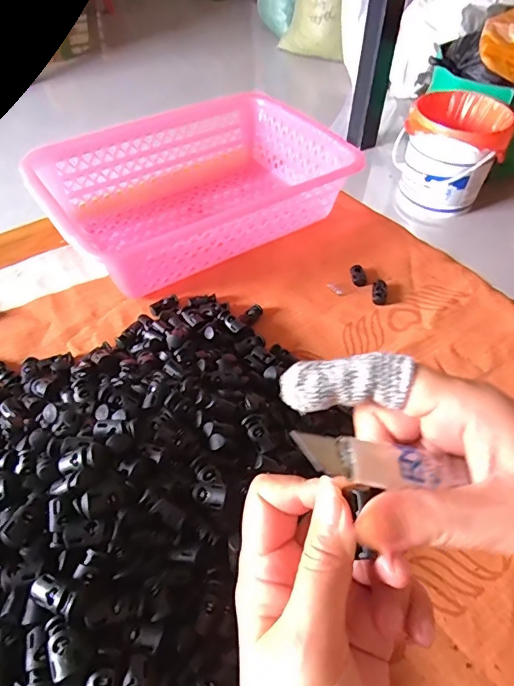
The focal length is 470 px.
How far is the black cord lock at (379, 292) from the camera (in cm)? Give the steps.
Endpoints: (379, 279), (379, 305)
Real size ≈ 2.6 cm
Size in the image = 305 - 279 = 26 px
Distance = focal length · real size / size in the image = 470 · 2.6 / 26 = 47.0 cm
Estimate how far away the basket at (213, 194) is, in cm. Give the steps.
Endpoints: (65, 241), (331, 132)
Real size ≈ 31.2 cm
Size in the image = √((331 - 65)² + (241 - 132)²) = 287 px
Distance = focal length · real size / size in the image = 470 · 31.2 / 287 = 51.1 cm
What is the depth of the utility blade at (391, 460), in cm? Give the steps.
Endpoints: (303, 453), (470, 479)
Real size ≈ 6.8 cm
Size in the image = √((470 - 303)² + (479 - 453)²) = 169 px
Distance = focal length · real size / size in the image = 470 · 6.8 / 169 = 18.9 cm
